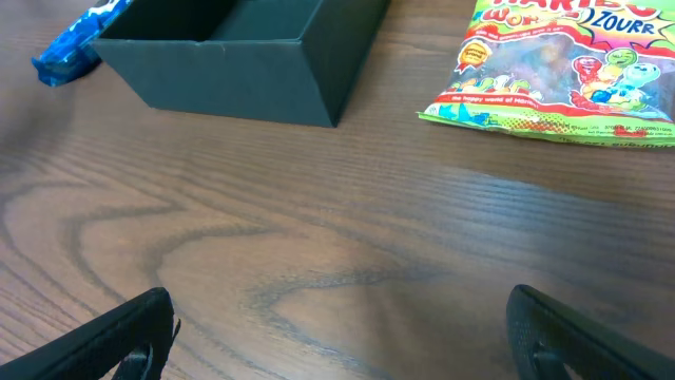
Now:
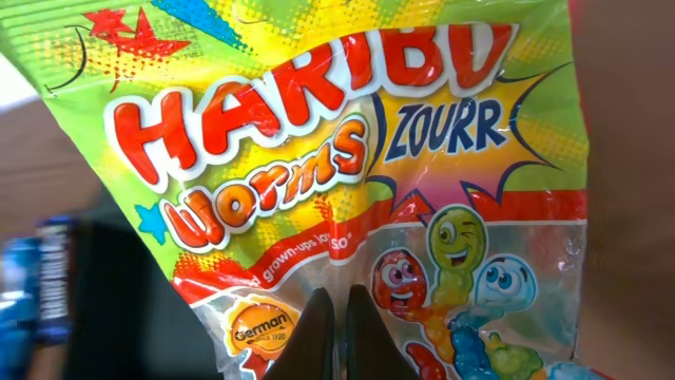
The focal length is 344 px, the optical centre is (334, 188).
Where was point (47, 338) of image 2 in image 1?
hidden
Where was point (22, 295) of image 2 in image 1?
[110, 6]
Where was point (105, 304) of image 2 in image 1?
out of view
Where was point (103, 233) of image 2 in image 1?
out of view
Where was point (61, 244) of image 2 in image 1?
out of view
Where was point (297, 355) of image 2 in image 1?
on the gripper
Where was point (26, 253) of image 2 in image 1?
out of view
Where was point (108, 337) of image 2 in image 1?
[170, 15]
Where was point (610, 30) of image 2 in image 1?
out of view
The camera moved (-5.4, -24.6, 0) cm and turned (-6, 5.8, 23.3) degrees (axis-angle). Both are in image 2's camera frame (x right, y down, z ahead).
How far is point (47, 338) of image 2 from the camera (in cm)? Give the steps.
Match in image 1: hidden, so can't triangulate
Depth by eye ≈ 36.6 cm
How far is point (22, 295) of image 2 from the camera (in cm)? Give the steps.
Match in image 1: (110, 6)
Lens distortion: small
Corrected for the turn = (110, 6) rotated by (6, -5.8, -23.3) degrees = (-28, 68)
Disparity in y = 68 - 295 = -227 px
Pixels from centre = 68 - 188 = -120 px
Depth = (focal length * move down - pixels from centre * move ahead) / disparity = (344 * (-24.6) - (-120) * 0) / (-227) = (-8462.4 - 0) / (-227) = -8462.4 / (-227) = 37.3 cm
